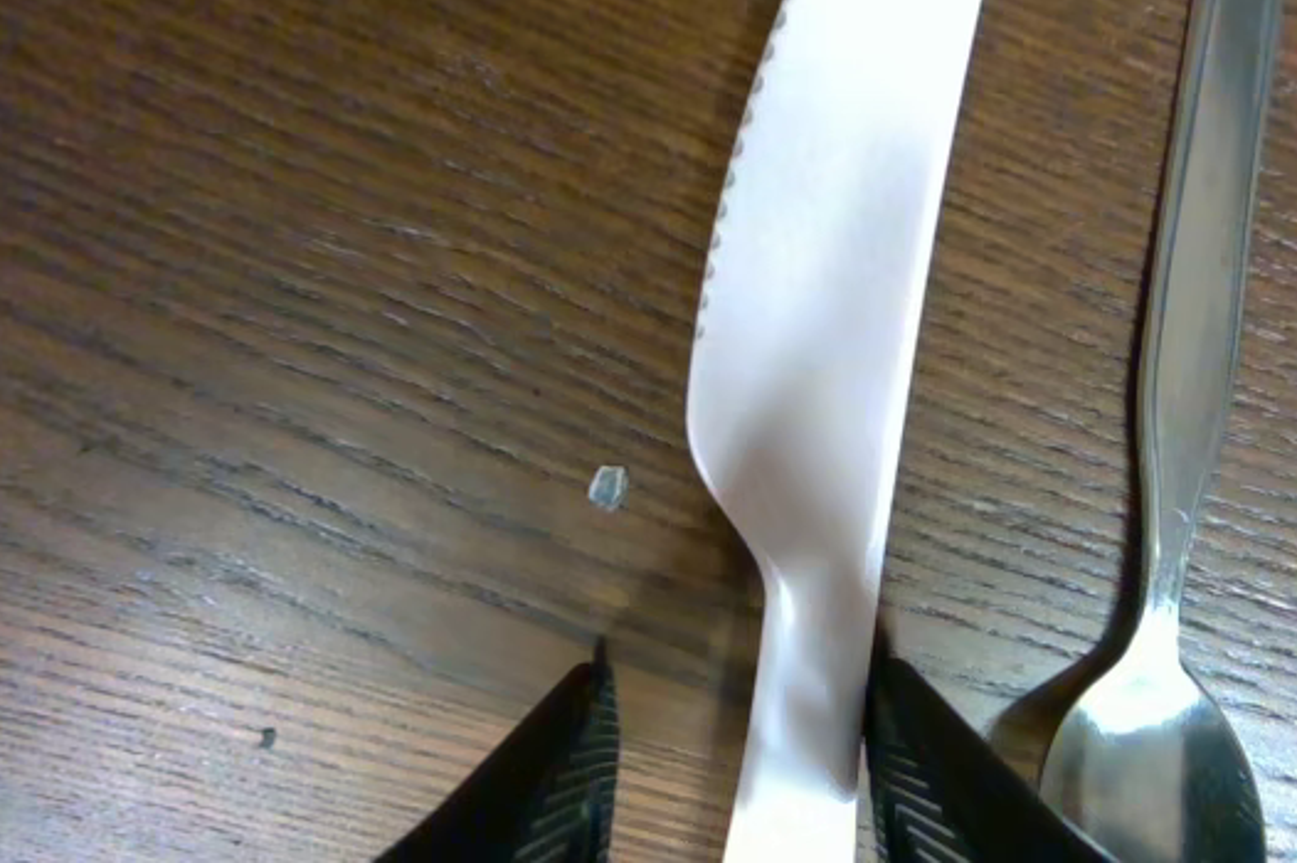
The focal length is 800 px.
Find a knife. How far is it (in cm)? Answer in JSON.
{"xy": [814, 274], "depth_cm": 8.2}
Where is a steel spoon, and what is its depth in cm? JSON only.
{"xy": [1150, 785], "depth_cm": 9.9}
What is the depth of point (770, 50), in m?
0.076
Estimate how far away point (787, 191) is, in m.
0.079
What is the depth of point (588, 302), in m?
0.084
